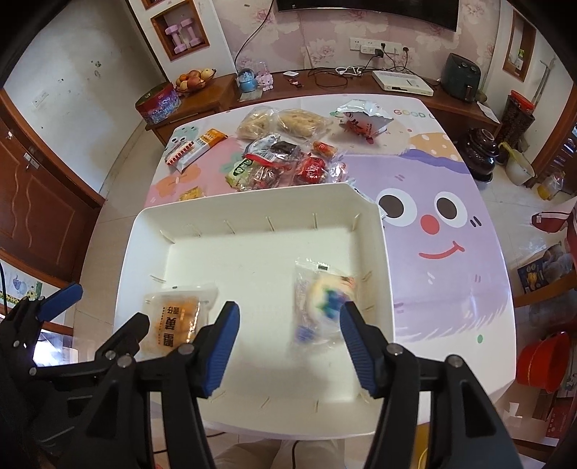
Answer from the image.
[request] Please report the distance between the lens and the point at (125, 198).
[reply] It's 140.3 cm away.
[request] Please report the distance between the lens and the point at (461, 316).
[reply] It's 21.8 cm away.
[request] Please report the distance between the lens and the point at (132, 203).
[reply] It's 135.5 cm away.
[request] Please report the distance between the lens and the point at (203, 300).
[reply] It's 26.3 cm away.
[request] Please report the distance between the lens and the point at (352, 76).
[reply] It's 98.4 cm away.
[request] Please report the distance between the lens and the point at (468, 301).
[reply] It's 22.2 cm away.
